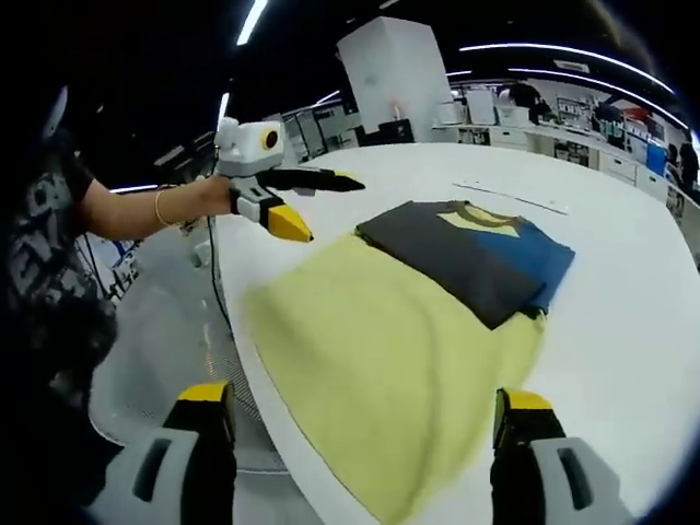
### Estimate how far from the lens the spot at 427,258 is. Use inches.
From the look of it, the spot at 427,258 is 12.0 inches from the camera.

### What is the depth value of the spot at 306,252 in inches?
From the viewpoint of this photo, the spot at 306,252 is 16.8 inches away.

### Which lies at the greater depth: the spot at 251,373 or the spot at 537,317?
Of the spot at 251,373 and the spot at 537,317, the one with the larger depth is the spot at 251,373.

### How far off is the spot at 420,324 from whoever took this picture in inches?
The distance between the lens and the spot at 420,324 is 9.1 inches.

